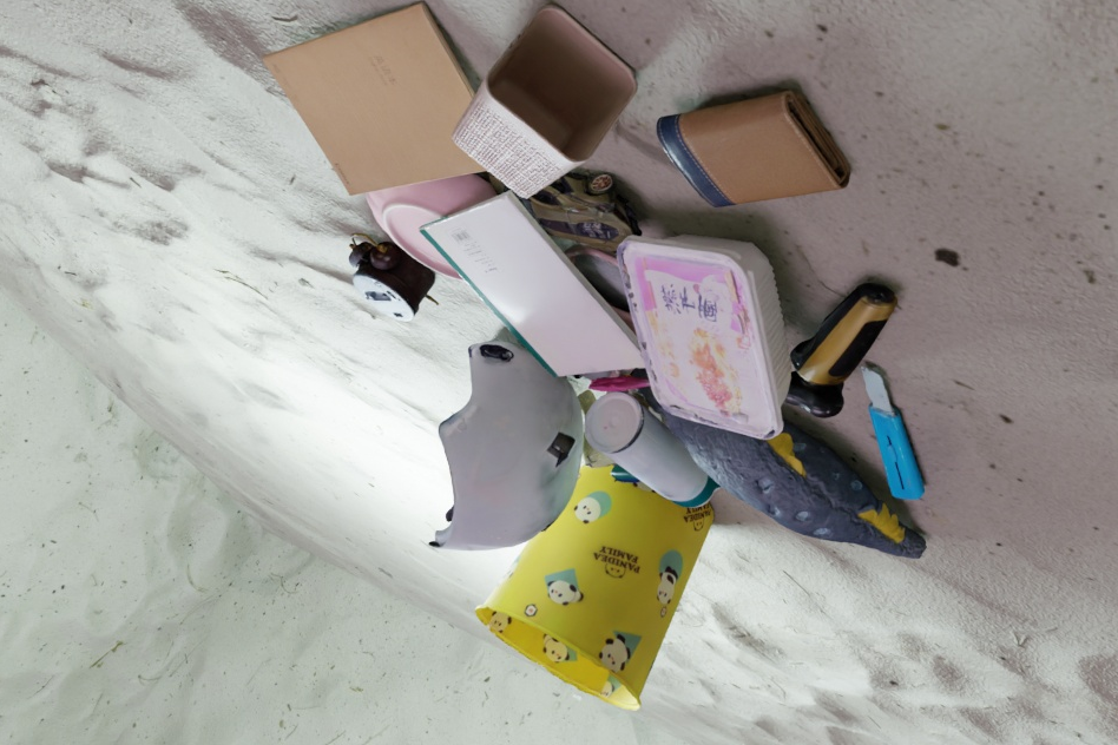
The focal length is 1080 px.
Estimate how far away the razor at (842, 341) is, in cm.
87.3
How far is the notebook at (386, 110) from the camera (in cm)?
92.9
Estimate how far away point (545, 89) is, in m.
0.75
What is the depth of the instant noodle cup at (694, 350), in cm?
89.1
